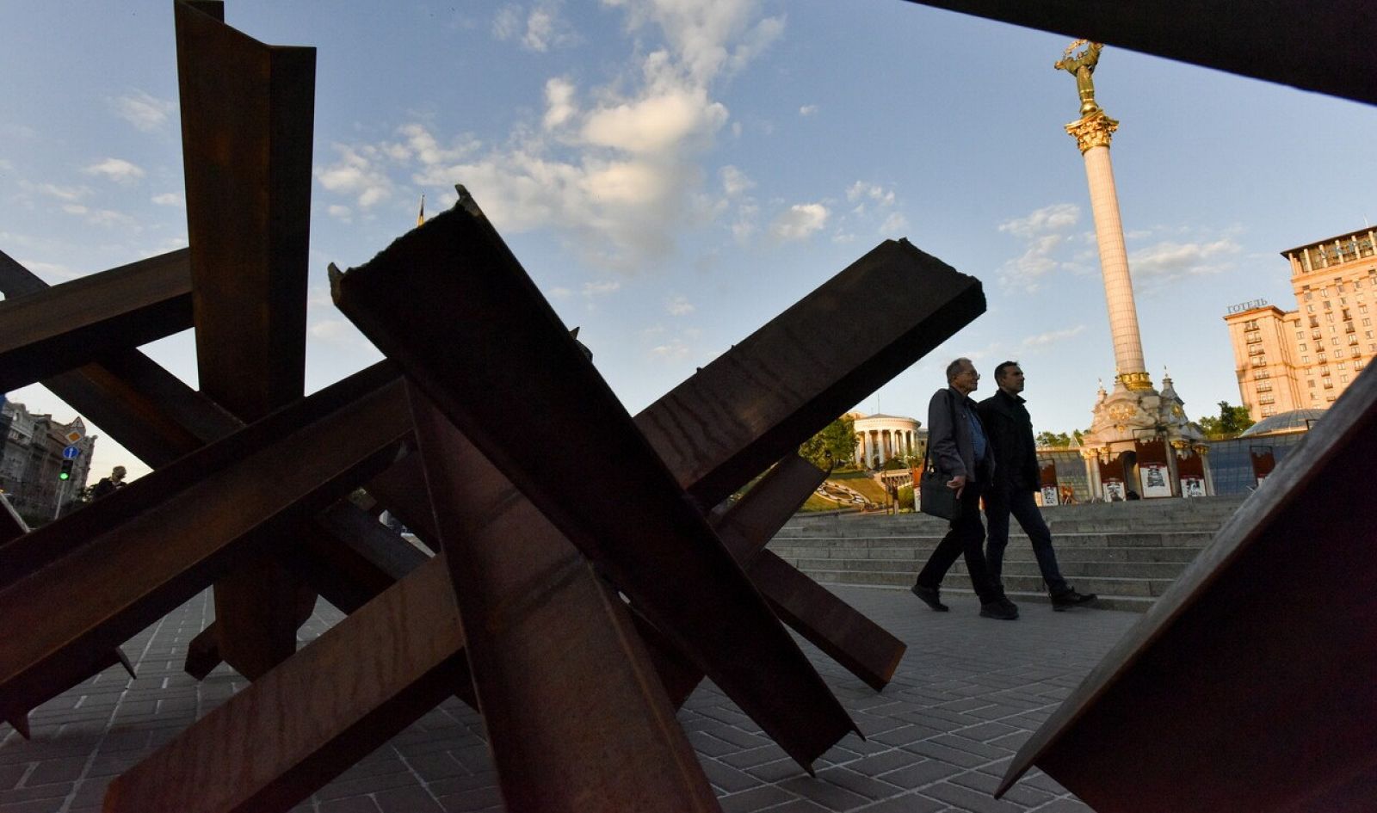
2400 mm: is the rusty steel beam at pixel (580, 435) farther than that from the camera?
No.
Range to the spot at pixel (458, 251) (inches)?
I'd say 65.4 in.
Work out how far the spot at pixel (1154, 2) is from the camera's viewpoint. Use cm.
That's 164.8 cm.
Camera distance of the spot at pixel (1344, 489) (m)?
The spot at pixel (1344, 489) sits about 1.741 m away.
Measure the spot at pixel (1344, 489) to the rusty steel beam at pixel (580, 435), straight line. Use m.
Estimated: 1.496 m.
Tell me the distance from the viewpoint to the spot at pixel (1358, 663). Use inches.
71.3 in, roughly.
